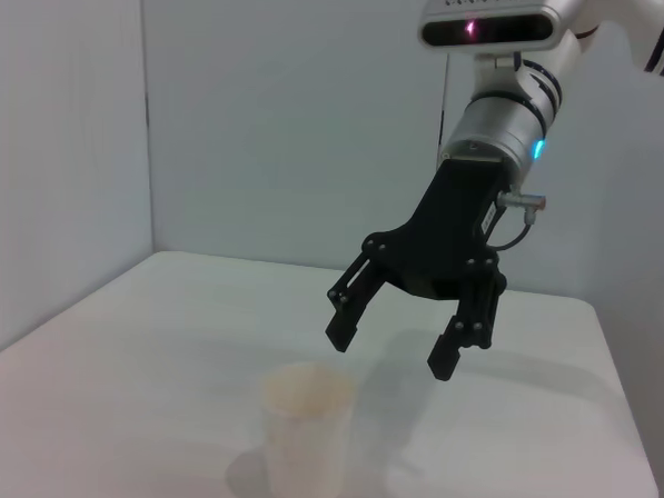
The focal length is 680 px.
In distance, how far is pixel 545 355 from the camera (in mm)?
727

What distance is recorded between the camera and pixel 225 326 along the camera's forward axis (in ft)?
2.442

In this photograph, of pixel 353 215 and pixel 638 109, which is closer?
pixel 638 109

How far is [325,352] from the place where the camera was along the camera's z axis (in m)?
0.698

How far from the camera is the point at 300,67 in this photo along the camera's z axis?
2.779ft

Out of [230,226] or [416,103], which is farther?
[230,226]

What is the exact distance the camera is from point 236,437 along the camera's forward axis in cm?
54.9

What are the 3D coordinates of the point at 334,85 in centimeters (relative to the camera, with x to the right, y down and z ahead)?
(0.3, -20.5, 84.6)

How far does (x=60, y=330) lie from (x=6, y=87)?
0.250 m

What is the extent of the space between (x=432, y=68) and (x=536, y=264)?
0.285 m

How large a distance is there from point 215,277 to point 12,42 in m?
0.367

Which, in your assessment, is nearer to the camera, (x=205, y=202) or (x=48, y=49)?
(x=48, y=49)

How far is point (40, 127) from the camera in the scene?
0.694 meters

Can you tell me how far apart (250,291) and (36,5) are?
1.286 ft

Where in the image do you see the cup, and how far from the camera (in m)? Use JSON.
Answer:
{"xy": [306, 431], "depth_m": 0.448}

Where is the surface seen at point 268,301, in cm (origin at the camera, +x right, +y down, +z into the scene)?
(-7.7, 6.4, 81.6)

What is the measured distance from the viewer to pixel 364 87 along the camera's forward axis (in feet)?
2.760

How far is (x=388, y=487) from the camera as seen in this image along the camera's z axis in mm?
501
